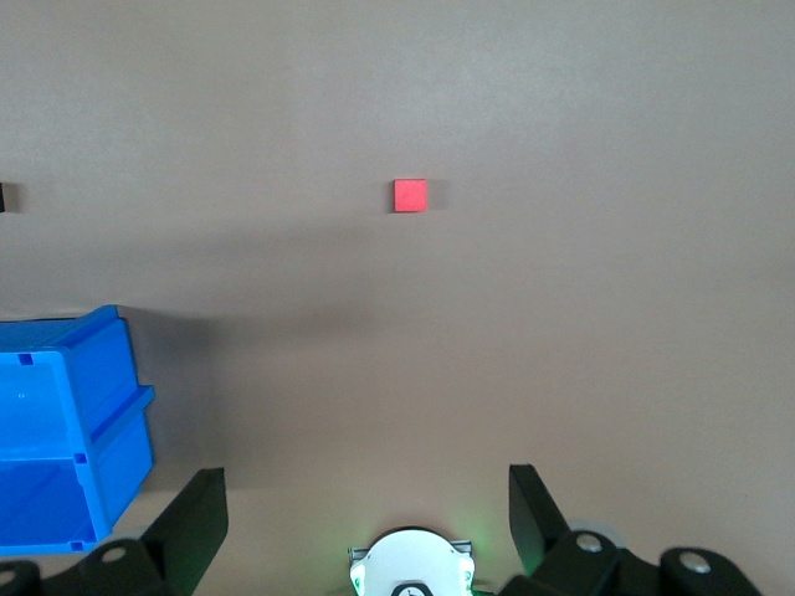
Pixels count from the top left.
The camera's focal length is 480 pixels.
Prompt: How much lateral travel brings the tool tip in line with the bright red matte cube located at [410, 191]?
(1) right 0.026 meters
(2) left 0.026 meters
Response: (1) right 0.026 meters

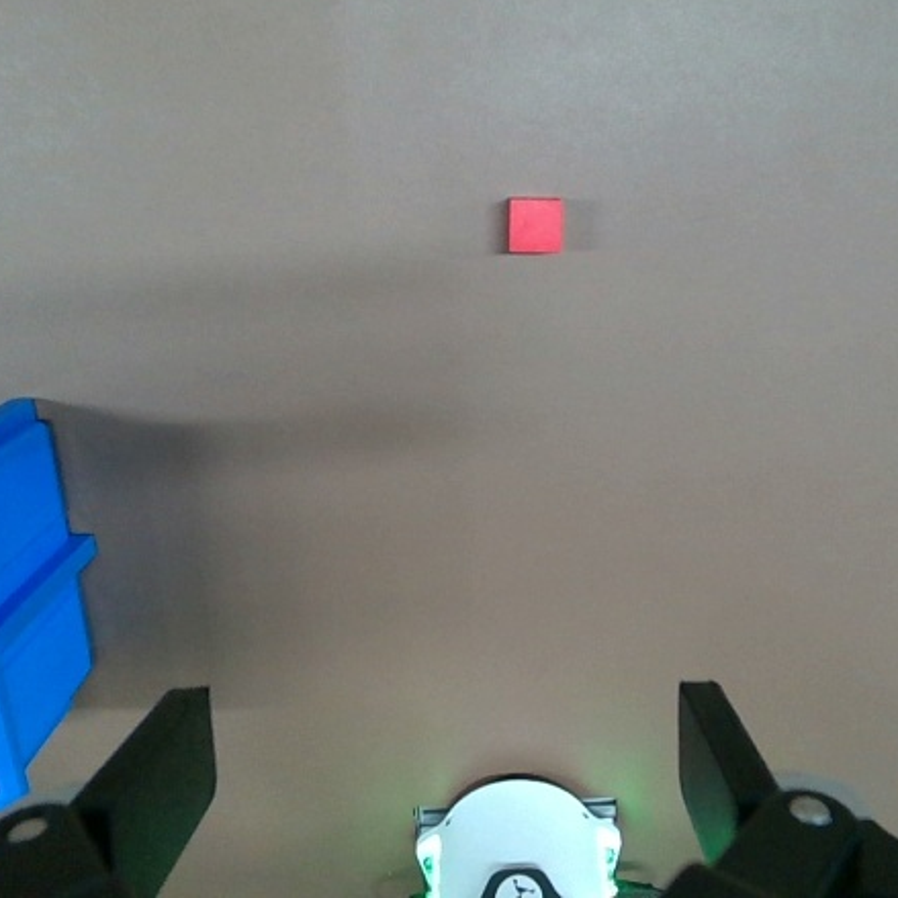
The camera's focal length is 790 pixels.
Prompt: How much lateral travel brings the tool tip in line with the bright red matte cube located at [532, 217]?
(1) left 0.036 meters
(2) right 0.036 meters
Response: (2) right 0.036 meters

